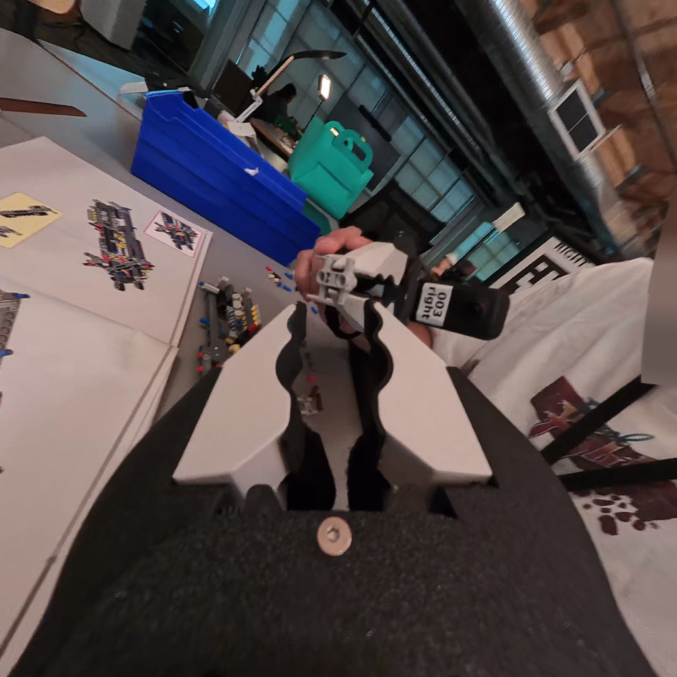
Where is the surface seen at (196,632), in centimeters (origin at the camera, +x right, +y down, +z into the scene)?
(-2.0, 4.1, 4.0)

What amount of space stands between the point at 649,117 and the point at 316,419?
4780 mm

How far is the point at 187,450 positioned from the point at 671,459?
1.199ft

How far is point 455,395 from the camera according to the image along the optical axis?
0.276 feet

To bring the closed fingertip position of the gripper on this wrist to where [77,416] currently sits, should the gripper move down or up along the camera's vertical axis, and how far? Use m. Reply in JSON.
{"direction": "down", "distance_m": 0.060}

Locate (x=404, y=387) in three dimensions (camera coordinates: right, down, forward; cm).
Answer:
(2.0, 1.5, 8.7)

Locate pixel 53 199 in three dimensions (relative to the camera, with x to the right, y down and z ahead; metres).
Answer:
(-0.272, -0.133, 0.271)

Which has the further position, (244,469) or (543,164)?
(543,164)

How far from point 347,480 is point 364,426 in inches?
3.19

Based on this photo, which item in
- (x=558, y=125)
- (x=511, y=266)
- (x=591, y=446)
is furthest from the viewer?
(x=558, y=125)

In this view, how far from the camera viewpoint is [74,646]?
1.54 inches

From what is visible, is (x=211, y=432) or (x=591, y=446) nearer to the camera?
(x=211, y=432)

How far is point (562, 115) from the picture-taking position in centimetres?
293.1

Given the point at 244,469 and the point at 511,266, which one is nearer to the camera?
the point at 244,469

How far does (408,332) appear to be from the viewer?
0.369ft

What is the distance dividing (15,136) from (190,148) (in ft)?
0.562

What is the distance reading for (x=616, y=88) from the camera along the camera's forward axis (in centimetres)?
317.1

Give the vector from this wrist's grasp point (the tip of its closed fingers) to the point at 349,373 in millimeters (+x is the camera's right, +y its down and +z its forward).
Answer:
(16, 67, 271)

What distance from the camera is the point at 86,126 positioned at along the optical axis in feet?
1.352

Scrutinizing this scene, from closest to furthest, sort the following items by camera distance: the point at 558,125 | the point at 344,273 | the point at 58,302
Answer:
the point at 344,273 < the point at 58,302 < the point at 558,125

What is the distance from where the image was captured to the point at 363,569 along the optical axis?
4.6cm

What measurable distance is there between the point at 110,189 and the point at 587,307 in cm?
59.5

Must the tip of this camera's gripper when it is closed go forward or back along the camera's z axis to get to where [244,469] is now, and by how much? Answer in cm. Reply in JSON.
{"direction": "back", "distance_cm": 8.9}

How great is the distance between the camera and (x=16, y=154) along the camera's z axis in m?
0.279

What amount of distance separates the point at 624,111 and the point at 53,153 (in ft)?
16.221

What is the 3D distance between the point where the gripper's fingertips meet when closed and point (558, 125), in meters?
4.262

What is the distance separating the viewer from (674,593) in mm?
212
